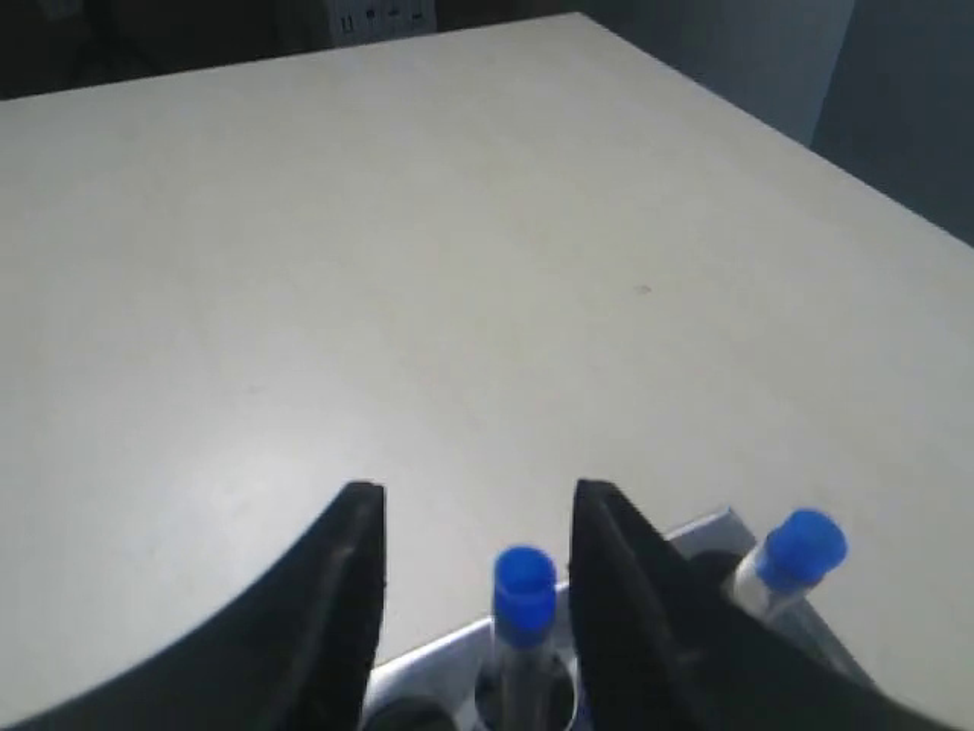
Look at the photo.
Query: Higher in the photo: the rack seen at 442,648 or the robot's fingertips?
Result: In the photo, the robot's fingertips appear higher than the rack seen at 442,648.
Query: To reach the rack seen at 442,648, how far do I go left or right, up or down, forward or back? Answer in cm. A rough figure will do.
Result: Go 1 centimeter to the left, 5 centimeters down and 3 centimeters forward.
